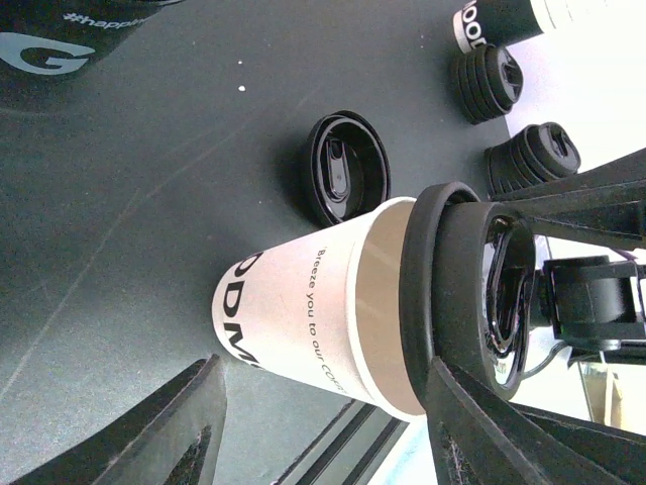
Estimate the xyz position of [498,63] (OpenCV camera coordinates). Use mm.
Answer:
(203, -211, 456)

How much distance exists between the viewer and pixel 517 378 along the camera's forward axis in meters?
0.15

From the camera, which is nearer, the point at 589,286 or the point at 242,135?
the point at 242,135

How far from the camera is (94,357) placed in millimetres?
170

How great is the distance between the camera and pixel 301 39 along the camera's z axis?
11.55 inches

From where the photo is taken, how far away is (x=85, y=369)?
16.7cm

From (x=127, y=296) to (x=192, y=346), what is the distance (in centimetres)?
4.2

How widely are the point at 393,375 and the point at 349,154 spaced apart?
0.668ft

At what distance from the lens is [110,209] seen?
0.598ft

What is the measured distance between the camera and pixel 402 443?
31.7 cm

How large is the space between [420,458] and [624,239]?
0.26 meters

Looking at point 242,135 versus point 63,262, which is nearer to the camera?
point 63,262

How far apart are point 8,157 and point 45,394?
96mm

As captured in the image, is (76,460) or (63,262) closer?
(76,460)

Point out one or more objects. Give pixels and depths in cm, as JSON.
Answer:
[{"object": "white paper coffee cup", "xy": [303, 313], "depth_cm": 15.0}]

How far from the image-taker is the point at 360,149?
30.6cm

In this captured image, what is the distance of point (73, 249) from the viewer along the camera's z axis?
17.0 centimetres

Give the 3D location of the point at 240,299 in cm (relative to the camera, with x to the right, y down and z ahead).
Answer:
(-4.0, 2.6, 19.1)
